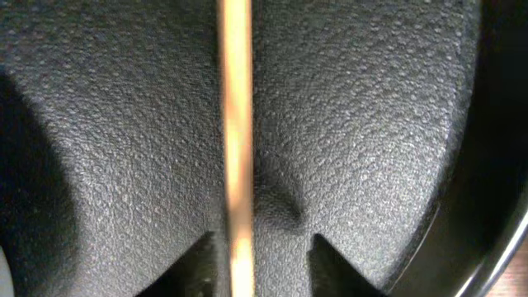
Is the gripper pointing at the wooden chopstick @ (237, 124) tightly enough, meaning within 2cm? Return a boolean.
False
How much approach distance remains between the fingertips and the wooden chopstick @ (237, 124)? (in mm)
Around 7mm
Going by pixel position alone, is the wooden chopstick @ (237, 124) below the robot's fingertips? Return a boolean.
False
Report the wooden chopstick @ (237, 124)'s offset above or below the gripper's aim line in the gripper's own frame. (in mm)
Up 43mm
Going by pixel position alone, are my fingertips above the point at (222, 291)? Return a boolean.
True
